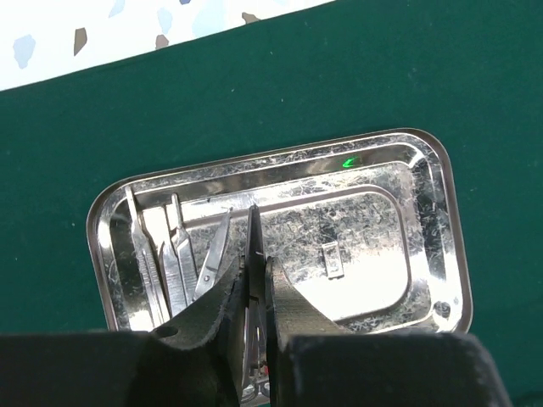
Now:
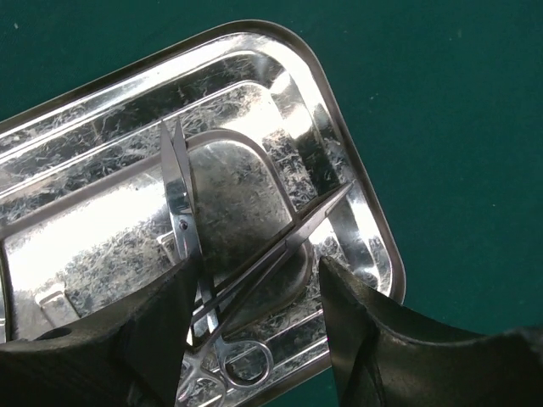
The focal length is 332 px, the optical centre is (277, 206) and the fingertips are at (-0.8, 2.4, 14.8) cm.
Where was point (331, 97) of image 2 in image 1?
[450, 183]
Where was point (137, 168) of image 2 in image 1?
[321, 196]
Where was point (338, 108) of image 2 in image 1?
[452, 192]
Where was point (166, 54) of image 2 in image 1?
[359, 135]
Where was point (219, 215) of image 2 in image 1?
[362, 239]
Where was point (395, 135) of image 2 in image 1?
[483, 217]
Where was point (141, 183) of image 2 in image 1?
[320, 206]
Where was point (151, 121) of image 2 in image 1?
[338, 170]
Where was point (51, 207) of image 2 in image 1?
[265, 206]
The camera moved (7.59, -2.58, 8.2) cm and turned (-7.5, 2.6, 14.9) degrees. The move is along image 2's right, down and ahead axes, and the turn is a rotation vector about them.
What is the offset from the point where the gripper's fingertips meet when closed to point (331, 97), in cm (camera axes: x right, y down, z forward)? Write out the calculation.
In image 1: (450, 183)
Lens distortion: small
With the camera's turn undone = (450, 183) rotated by (7.5, -2.6, -14.9) degrees = (418, 98)
Disparity in x = 418 - 331 = 87 px
Pixels from centre = 418 - 277 = 141 px
Depth = (focal length * move right - pixels from centre * move ahead) / disparity = (332 * 7.59 - 141 * 8.2) / 87 = (2519.88 - 1156.2) / 87 = 1363.68 / 87 = 15.7 cm
Right of the camera = (x - centre x) * depth / focal length = (331 - 277) * 15.7 / 332 = 2.6 cm
Down from the camera = (y - centre y) * depth / focal length = (97 - 206) * 15.7 / 332 = -5.2 cm
Offset = (right, down, depth) - fingertips = (2.6, -5.2, 15.7) - (-0.8, 2.4, 14.8) = (3.4, -7.6, 0.9) cm
Between the fingers? no
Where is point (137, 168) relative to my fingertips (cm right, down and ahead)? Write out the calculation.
In image 1: (321, 196)
Lens distortion: small
With the camera's turn undone = (321, 196) rotated by (7.5, -2.6, -14.9) degrees = (297, 144)
Disparity in x = 297 - 137 = 160 px
Pixels from centre = 297 - 277 = 20 px
Depth = (focal length * move right - pixels from centre * move ahead) / disparity = (332 * 7.59 - 20 * 8.2) / 160 = (2519.88 - 164) / 160 = 2355.88 / 160 = 14.7 cm
Right of the camera = (x - centre x) * depth / focal length = (137 - 277) * 14.7 / 332 = -6.2 cm
Down from the camera = (y - centre y) * depth / focal length = (168 - 206) * 14.7 / 332 = -1.7 cm
Offset = (right, down, depth) - fingertips = (-6.2, -1.7, 14.7) - (-0.8, 2.4, 14.8) = (-5.4, -4.1, -0.1) cm
Between the fingers? no
